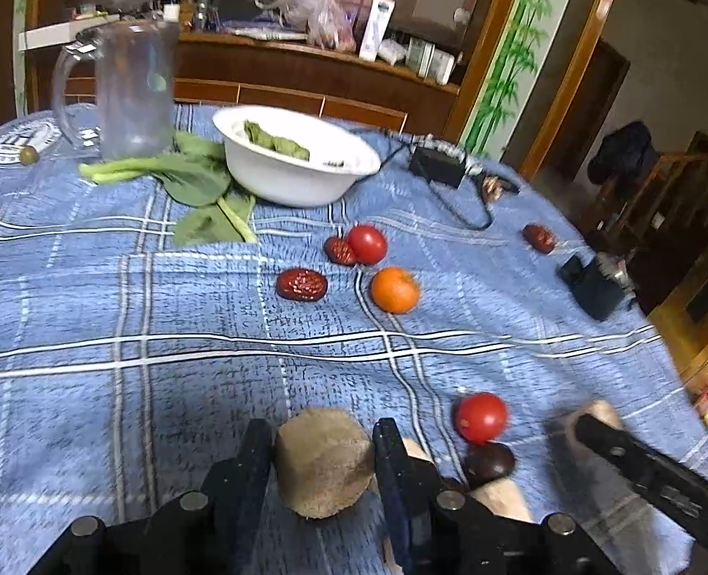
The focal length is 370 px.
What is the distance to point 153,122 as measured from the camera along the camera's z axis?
288 mm

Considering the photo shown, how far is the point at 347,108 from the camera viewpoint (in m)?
0.814

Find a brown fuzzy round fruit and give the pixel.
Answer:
[325,463]

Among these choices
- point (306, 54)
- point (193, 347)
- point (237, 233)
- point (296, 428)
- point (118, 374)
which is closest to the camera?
point (296, 428)

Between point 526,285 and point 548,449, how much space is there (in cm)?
18.0

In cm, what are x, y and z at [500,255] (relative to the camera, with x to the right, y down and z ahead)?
(15.4, -3.6, 37.0)

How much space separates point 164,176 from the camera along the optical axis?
0.973 feet

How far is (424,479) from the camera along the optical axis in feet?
0.273

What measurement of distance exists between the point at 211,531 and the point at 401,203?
35.6 centimetres

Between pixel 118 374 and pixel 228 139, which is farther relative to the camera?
pixel 228 139

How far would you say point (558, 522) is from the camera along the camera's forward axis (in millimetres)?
62

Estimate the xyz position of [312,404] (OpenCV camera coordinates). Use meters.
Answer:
(-0.021, 0.059, 0.183)

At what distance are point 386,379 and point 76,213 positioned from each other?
271 mm

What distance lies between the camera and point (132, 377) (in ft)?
0.529

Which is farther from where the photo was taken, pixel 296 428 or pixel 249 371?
pixel 249 371

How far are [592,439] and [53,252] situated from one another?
0.377m

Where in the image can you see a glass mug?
(130, 93)

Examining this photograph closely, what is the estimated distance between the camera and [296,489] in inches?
4.01

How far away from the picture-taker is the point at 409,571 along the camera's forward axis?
6.1 centimetres

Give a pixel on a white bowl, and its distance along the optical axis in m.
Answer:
[294,165], 0.264 m
